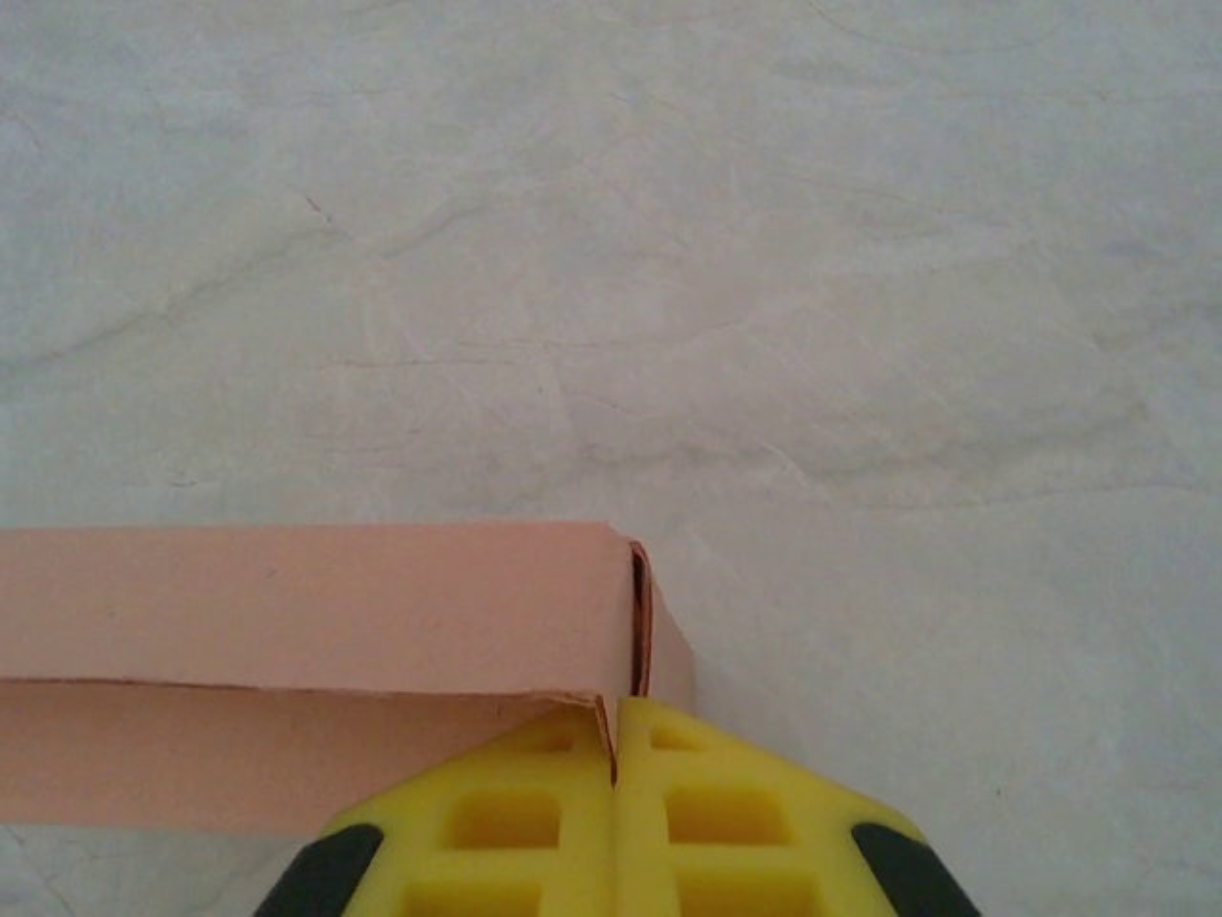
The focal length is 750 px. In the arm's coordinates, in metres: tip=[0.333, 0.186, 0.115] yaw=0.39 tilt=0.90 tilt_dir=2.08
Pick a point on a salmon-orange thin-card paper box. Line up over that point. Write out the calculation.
Salmon-orange thin-card paper box: at (396, 669)
Spot straight below the gripper: (676, 774)
Offset right in the picture ≈ -0.024 m
Offset up in the picture ≈ 0.008 m
Picture right, in the arm's axes = (cos(yaw), sin(yaw)) = (cos(0.39), sin(0.39)) = (0.925, 0.380)
Picture up, in the arm's axes = (-sin(yaw), cos(yaw)) = (-0.380, 0.925)
Move = offset right × picture right + offset up × picture up = -0.024 × (0.925, 0.380) + 0.008 × (-0.380, 0.925) = (-0.025, -0.002) m
Goal = tip + move = (0.333, 0.186) + (-0.025, -0.002) = (0.308, 0.184) m
Length of the move = √((-0.025)² + (-0.002)²) = 0.025 m
Lined up before the move (within 0.02 m)? 0.025 ≥ 0.02, so no
